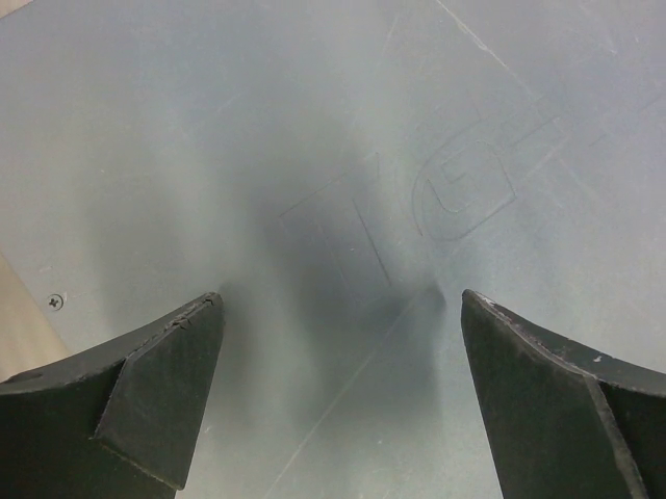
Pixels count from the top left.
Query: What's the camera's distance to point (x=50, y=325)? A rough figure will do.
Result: approximately 0.15 m
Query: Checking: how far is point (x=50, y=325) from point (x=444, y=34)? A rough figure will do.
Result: approximately 0.19 m
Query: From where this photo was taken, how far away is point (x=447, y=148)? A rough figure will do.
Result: approximately 0.16 m
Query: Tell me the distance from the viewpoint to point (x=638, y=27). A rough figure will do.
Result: approximately 0.18 m
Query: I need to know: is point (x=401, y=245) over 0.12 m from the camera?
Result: yes
